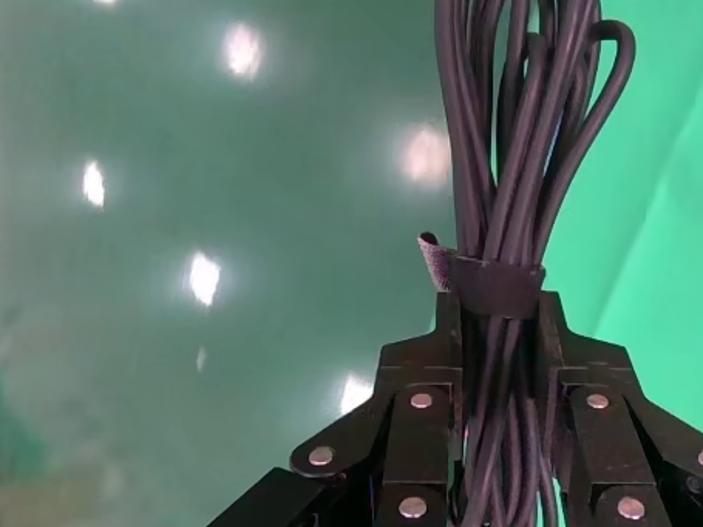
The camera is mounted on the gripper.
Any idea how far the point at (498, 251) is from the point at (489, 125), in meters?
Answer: 0.028 meters
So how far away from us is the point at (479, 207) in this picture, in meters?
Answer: 0.146 meters
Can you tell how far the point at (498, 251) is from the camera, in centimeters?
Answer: 14.3 centimeters
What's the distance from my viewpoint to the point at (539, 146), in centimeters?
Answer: 13.6 centimeters
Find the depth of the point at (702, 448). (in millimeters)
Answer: 100 millimeters
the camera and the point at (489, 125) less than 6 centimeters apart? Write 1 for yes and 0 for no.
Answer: 0
